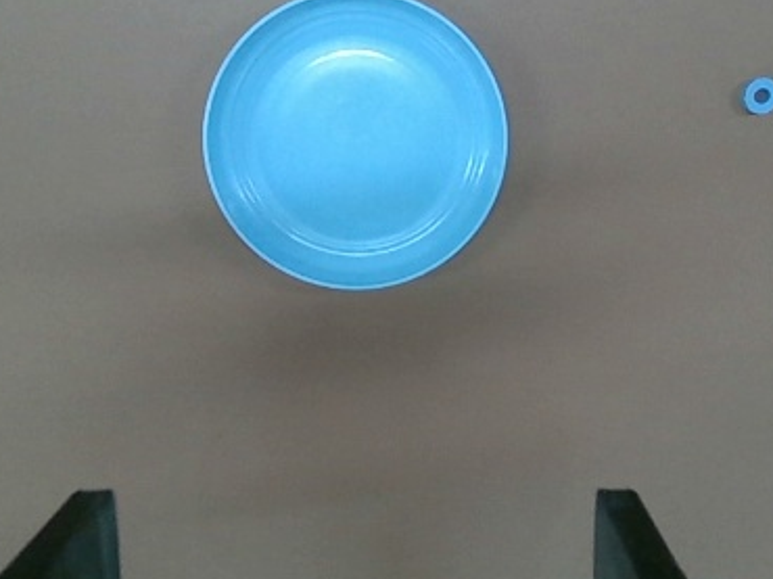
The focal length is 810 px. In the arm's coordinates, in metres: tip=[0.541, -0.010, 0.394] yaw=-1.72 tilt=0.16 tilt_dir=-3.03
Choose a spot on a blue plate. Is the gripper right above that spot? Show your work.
Blue plate: pixel (354, 120)
Going straight down, the gripper lands at: (369, 155)
Gap right in the picture ≈ -0.011 m
Gap up in the picture ≈ 0.024 m
Picture right, in the arm's axes = (cos(yaw), sin(yaw)) = (cos(-1.72), sin(-1.72)) = (-0.149, -0.989)
Picture up, in the arm's axes = (-sin(yaw), cos(yaw)) = (0.989, -0.149)
Move = gap right × picture right + gap up × picture up = -0.011 × (-0.149, -0.989) + 0.024 × (0.989, -0.149) = (0.025, 0.007) m
Target = tip + move = (0.541, -0.010) + (0.025, 0.007) = (0.566, -0.003) m
Length of the move = √(0.025² + 0.007²) = 0.026 m
Lined up (within 0.02 m)? 0.026 ≥ 0.02, so no
